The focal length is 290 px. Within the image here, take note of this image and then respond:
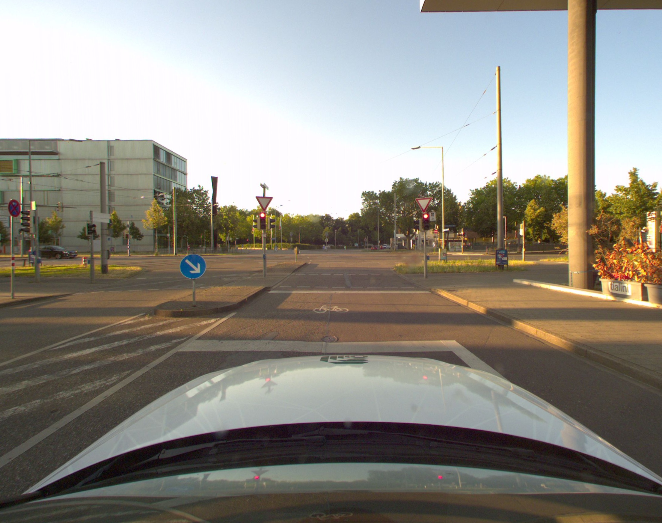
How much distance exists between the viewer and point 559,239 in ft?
33.0

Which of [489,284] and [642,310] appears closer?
[642,310]

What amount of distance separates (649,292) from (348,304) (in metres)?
6.82

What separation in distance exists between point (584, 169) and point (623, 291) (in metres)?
4.11

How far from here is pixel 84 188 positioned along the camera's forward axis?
229 feet

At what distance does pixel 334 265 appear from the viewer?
21785 mm

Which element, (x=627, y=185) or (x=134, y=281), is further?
(x=627, y=185)

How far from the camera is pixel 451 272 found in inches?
640

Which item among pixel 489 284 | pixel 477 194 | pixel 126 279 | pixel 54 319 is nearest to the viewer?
pixel 54 319

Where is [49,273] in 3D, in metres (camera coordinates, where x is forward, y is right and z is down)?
(18.36, -17.12, 0.66)

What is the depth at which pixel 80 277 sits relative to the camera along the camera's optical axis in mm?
16515

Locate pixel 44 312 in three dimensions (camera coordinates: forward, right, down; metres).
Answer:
(8.08, -7.60, 1.31)

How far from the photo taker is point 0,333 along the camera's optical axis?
235 inches

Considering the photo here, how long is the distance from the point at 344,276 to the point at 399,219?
49.6 meters

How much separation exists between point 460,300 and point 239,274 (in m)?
12.0

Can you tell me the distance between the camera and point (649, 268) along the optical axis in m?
6.23

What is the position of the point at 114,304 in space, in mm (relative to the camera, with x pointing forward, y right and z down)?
(8796, -6327, 1214)

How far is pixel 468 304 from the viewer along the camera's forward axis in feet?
24.8

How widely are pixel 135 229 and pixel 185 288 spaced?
64.5m

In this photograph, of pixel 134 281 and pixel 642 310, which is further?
pixel 134 281

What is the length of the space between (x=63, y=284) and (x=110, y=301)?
7.58m

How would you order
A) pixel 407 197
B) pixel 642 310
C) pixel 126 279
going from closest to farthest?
pixel 642 310 < pixel 126 279 < pixel 407 197

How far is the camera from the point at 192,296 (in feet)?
27.9
